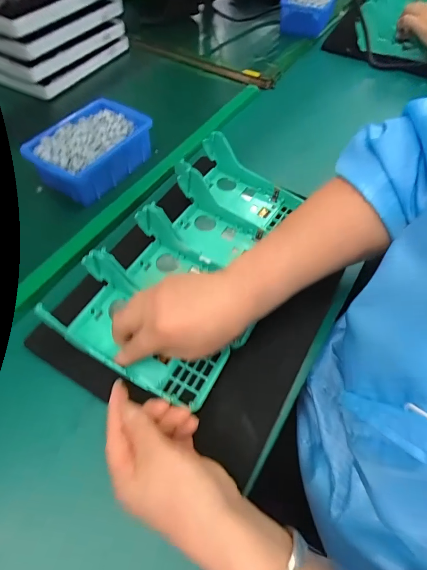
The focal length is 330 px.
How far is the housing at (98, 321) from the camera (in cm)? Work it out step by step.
Opposite edges: (81, 263), (219, 375)
Actual size ≈ 17.2 cm
Apparent size = √((219 − 81)² + (375 − 263)²) = 178 px
Distance = focal length × actual size ÷ apparent size = 330 × 17.2 ÷ 178 = 31.9 cm
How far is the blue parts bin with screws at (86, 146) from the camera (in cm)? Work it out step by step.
Opposite edges: (45, 184), (138, 111)
Actual size ≈ 15.8 cm
Apparent size = √((138 − 45)² + (184 − 111)²) = 118 px
Distance = focal length × actual size ÷ apparent size = 330 × 15.8 ÷ 118 = 44.2 cm
